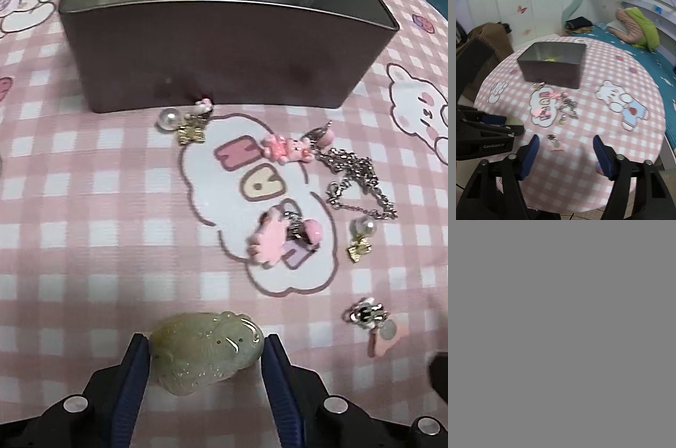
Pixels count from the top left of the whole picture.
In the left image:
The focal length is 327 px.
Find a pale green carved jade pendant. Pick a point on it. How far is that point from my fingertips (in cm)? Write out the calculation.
Where the fingertips would meet: at (205, 345), depth ~ 13.1 cm
Pale green carved jade pendant: at (205, 357), depth ~ 11.1 cm
Forward = object depth - fingertip depth = 11.1 - 13.1 = -2.0 cm
Right of the fingertips ~ 0.0 cm
Down from the fingertips ~ -0.1 cm
Straight-line distance = sqrt(forward**2 + right**2 + down**2) = sqrt((-2.0)**2 + 0.0**2 + (-0.1)**2) = 2.0 cm
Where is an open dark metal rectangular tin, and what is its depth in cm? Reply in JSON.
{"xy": [220, 51], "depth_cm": 11.5}
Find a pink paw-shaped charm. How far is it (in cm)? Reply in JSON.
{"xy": [271, 237], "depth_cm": 13.9}
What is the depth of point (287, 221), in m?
0.142
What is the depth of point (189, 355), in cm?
11.1
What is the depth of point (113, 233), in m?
0.139
